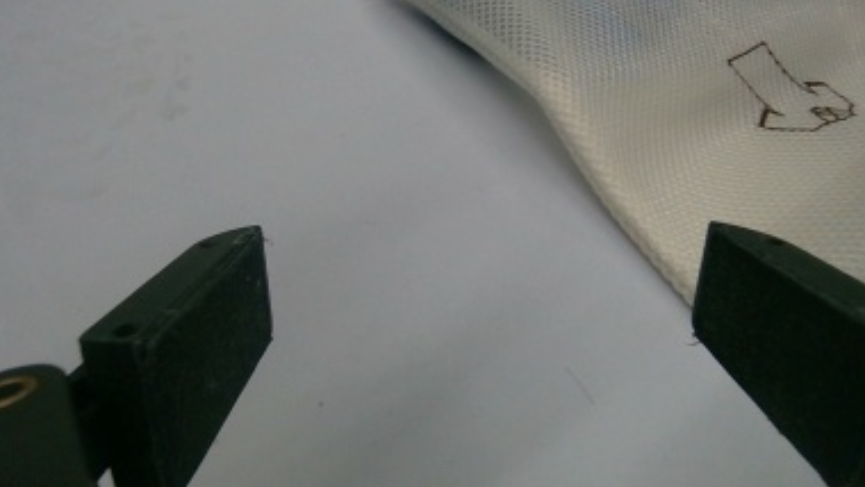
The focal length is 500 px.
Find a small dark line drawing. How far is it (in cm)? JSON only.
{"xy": [804, 105], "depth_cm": 24.4}
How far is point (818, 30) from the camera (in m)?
0.278
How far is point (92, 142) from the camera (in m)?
0.221
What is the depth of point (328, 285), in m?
0.179
